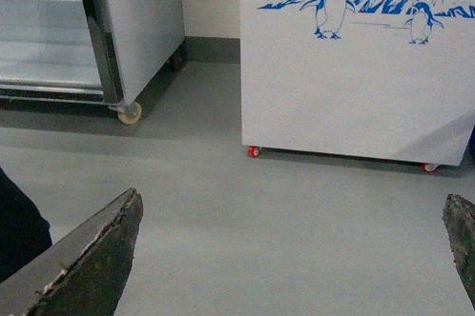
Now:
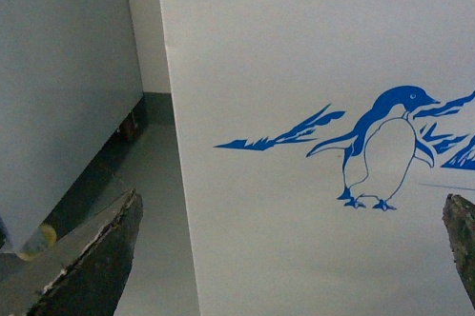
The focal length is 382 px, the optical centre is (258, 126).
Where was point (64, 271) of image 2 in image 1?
on the gripper
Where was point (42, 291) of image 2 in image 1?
on the gripper
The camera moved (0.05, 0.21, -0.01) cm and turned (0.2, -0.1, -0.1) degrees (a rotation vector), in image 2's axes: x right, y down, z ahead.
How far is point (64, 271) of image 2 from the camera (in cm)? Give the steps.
Same point in image 1: it moves with the camera, so can't triangulate
Depth ≈ 6.8 cm
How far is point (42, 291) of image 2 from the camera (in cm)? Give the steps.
Same point in image 1: it moves with the camera, so can't triangulate
Depth ≈ 6.3 cm
